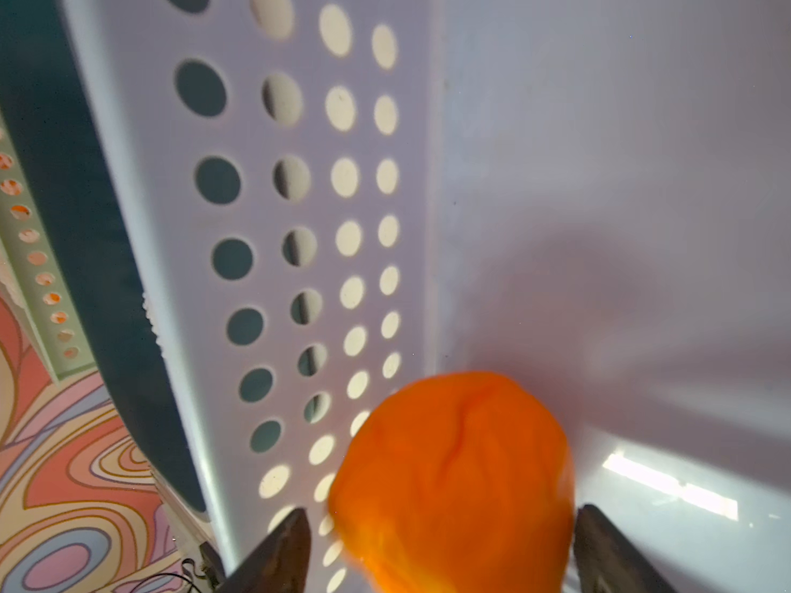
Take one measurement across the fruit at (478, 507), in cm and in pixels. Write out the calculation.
Actual size ≈ 5.9 cm
Edge pixels: (327, 507), (573, 507)
Apparent size = 573 − 327 = 246 px
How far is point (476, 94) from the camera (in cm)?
10.3
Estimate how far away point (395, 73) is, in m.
0.100
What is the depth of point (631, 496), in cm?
11.0
